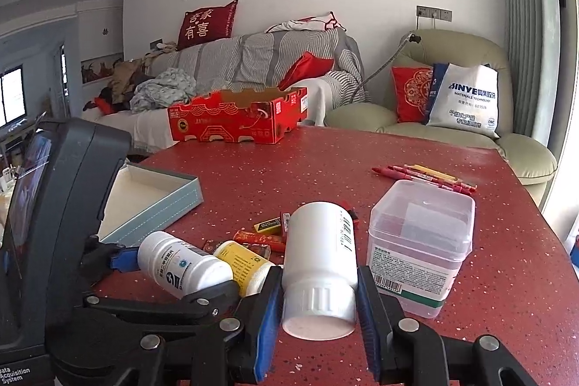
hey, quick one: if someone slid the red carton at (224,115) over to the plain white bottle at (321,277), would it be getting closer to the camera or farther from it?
closer

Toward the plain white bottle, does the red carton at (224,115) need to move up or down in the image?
down

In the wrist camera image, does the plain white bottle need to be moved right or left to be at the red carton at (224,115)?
left

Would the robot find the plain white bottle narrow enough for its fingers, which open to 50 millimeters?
yes

